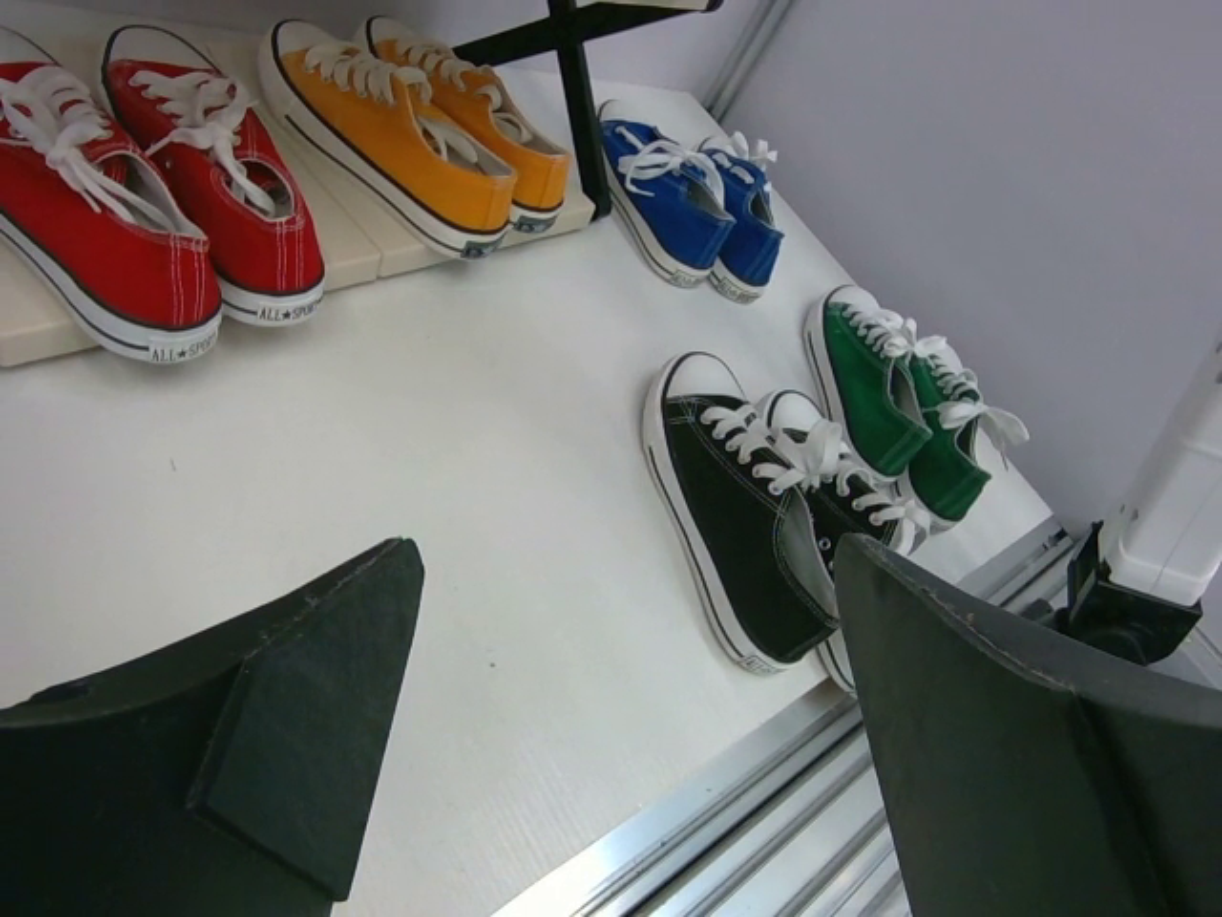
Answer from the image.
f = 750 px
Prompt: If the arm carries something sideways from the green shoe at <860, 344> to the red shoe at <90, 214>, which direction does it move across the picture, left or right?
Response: left

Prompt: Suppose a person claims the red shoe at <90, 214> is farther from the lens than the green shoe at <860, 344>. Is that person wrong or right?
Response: wrong

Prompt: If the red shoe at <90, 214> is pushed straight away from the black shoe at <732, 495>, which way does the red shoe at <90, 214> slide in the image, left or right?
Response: left

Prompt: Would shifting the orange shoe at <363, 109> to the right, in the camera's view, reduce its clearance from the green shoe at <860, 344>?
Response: yes

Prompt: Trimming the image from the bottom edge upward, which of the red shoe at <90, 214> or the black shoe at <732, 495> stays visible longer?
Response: the red shoe

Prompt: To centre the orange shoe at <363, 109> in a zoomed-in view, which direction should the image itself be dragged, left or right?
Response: right

